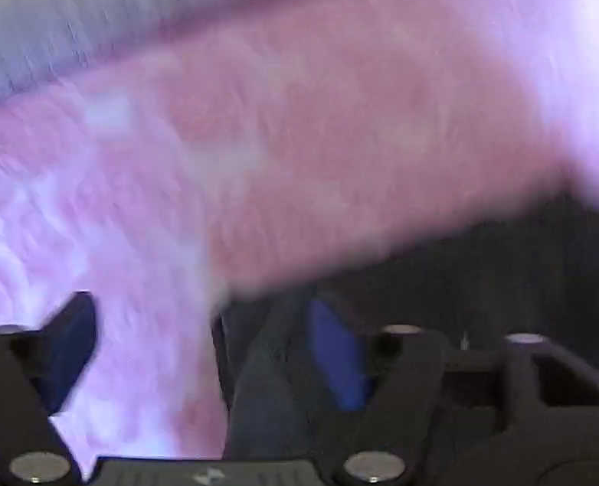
Estimate the camera's range to pixel (30, 174). [centimetres] Leave out the unit. Answer: 40.4
Estimate, in the real 3D scene, the distance from pixel (181, 206) to the dark jeans @ (450, 280). [centimetres] Leave out the unit. Answer: 19.8
Checking: how far is the dark jeans @ (450, 280) from my camera right now? [centimetres] Leave out the unit. Answer: 38.2
Distance from camera to pixel (263, 87): does it exceed 100 centimeters? (Y/N) Answer: N.
Please report the distance between the lens and pixel (72, 134). [centimetres] Leave out the unit. Answer: 43.0
